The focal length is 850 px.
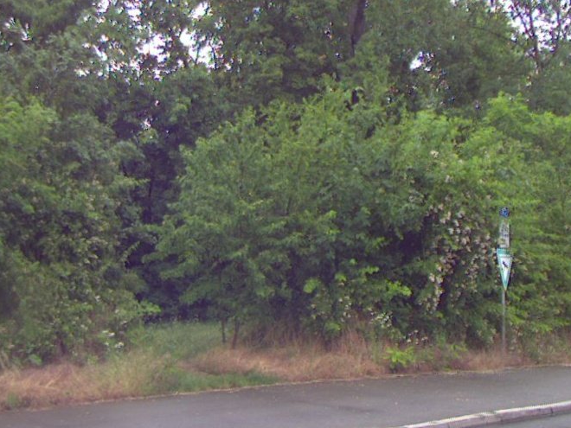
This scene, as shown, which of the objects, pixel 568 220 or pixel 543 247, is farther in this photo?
pixel 568 220

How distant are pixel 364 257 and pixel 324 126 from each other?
234cm

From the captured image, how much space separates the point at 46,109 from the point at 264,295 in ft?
18.3

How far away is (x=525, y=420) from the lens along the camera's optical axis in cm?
965

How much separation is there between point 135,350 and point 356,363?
410 centimetres

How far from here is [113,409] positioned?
11.5 meters

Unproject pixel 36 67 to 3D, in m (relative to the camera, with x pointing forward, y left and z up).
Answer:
(12.95, 3.86, 2.19)

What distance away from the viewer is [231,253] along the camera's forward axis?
46.9 ft

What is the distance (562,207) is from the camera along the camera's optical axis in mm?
18750

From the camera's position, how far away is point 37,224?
1277 cm

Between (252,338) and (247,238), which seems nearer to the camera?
(247,238)

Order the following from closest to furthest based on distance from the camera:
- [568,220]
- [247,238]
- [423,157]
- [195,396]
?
[195,396], [247,238], [423,157], [568,220]

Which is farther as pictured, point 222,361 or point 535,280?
point 535,280

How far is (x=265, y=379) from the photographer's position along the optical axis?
1311cm

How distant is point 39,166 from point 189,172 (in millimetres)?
3218

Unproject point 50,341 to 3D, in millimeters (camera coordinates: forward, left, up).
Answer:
(12380, 3529, -1837)

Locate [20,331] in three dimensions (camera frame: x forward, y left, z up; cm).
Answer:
(1156, 374, -159)

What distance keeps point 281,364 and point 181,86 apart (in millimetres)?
15318

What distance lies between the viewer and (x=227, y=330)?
14887 millimetres

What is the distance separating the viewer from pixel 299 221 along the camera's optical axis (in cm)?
1530

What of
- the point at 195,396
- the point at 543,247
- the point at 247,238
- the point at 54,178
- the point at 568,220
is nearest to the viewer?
the point at 195,396

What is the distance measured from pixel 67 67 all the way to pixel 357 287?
6.14m

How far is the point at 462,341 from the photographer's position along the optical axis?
54.7ft
